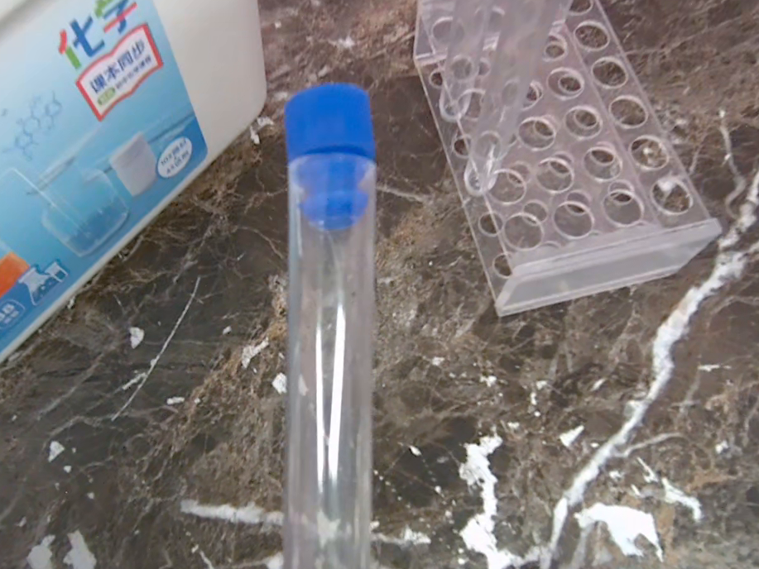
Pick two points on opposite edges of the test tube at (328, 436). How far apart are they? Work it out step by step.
True span ≈ 1.3 cm
Endpoints: (288, 436), (370, 437)
Span in the image = √((370 − 288)² + (437 − 436)²) = 82 px
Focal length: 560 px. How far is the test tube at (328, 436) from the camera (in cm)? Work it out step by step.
Depth = focal length × true span ÷ span in the image = 560 × 1.3 ÷ 82 = 8.9 cm
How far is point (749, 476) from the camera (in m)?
0.202
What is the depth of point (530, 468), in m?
0.208
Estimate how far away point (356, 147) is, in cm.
9.0
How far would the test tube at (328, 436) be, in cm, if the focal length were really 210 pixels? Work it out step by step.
Depth = focal length × true span ÷ span in the image = 210 × 1.3 ÷ 82 = 3.3 cm
